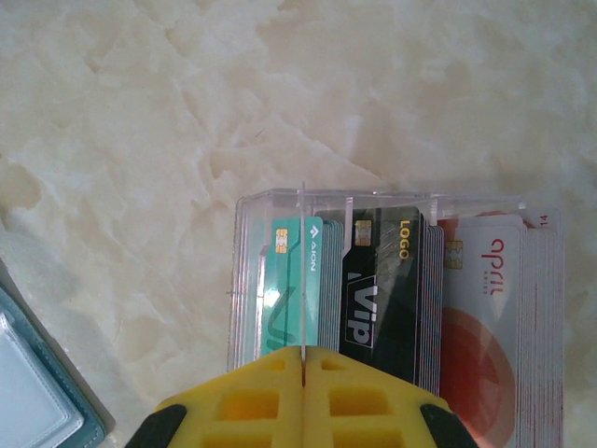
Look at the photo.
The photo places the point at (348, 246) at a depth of 0.149 m.
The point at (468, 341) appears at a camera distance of 0.135 m.
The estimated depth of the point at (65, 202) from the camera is 0.191 m.
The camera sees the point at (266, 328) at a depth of 0.168 m.
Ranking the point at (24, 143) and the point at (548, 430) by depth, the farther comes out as the point at (24, 143).
